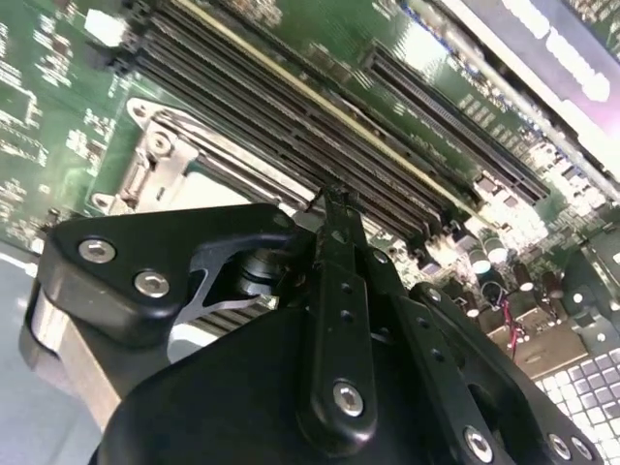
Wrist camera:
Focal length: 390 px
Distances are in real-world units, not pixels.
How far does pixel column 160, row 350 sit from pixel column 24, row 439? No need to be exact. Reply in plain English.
Roughly 147mm.
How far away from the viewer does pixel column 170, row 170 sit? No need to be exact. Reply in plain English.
That's 158mm.
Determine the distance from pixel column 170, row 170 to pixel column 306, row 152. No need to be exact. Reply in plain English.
I'd say 56mm.
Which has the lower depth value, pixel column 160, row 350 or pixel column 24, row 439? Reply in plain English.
The nearer one is pixel column 160, row 350.
